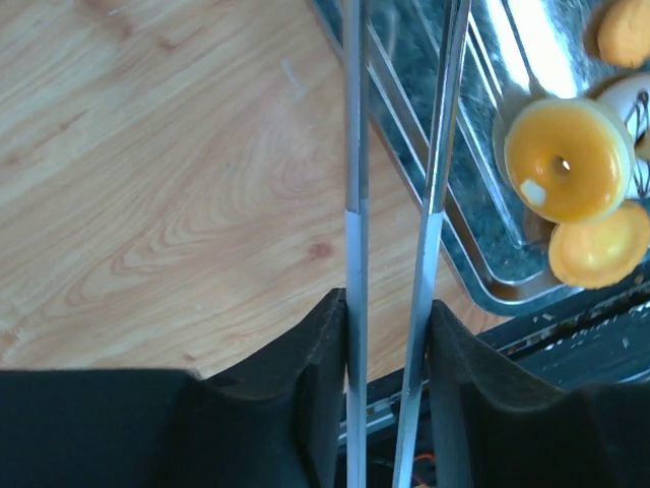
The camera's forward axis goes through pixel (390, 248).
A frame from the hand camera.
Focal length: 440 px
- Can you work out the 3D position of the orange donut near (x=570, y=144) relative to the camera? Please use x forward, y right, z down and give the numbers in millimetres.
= (216, 89, -51)
